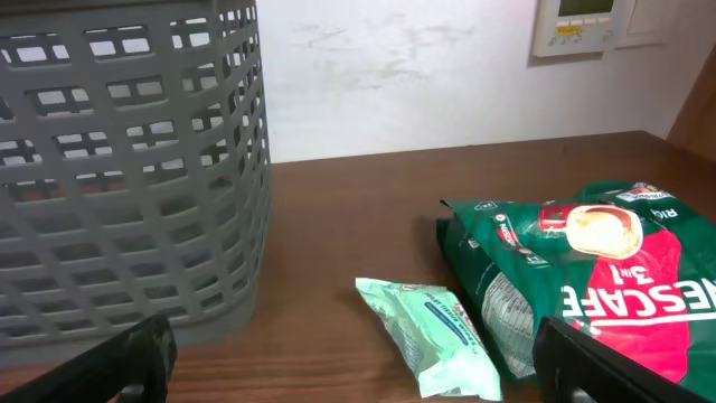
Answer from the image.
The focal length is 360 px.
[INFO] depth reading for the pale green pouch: 0.239 metres.
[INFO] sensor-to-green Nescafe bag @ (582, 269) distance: 0.261 metres.
